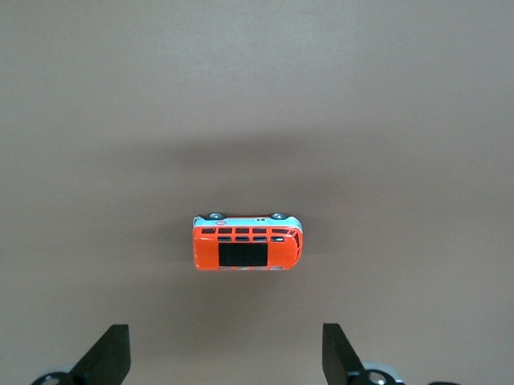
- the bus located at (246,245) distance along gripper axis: 17.7 centimetres
